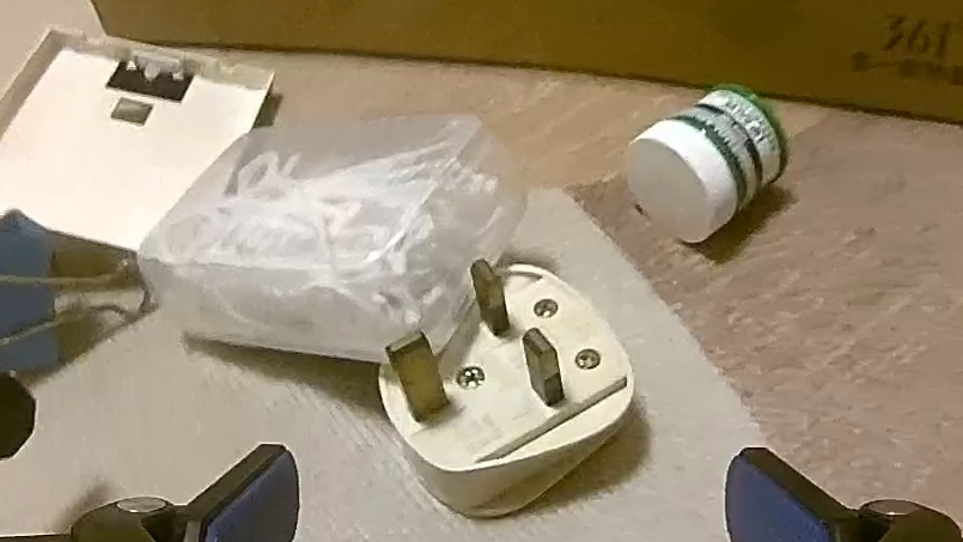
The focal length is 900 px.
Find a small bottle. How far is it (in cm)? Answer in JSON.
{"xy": [695, 168], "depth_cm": 20.8}
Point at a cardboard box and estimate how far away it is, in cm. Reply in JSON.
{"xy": [895, 5], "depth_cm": 22.5}
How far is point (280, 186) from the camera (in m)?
0.209
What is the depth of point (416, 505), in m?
0.184
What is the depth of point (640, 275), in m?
0.222
